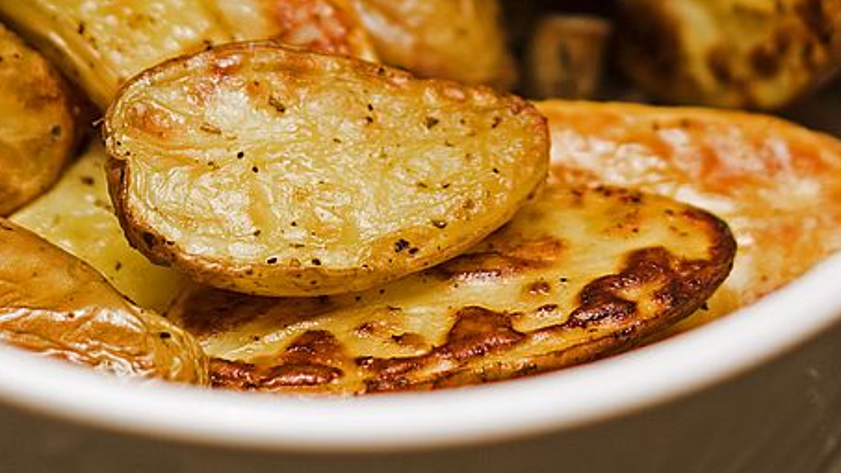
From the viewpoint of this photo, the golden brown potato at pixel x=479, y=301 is 375 millimeters away.
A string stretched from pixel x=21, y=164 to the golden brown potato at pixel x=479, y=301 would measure 62 millimeters.
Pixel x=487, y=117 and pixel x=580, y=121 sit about 28 millimeters from each other.
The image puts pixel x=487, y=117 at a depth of 388 millimeters.
